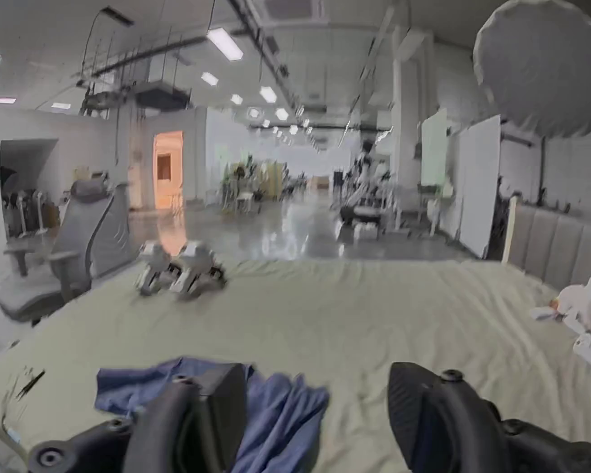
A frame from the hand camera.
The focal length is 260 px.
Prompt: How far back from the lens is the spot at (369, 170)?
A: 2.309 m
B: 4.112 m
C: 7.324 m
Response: B

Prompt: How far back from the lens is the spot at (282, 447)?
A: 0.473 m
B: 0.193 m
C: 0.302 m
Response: C

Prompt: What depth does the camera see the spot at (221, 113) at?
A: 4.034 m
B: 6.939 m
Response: B

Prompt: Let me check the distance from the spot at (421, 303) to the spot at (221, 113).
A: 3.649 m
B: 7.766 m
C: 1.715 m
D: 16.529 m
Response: B

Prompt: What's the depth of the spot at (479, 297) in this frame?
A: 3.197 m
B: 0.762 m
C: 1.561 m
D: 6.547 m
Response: B

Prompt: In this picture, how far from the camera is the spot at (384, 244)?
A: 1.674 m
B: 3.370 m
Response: B

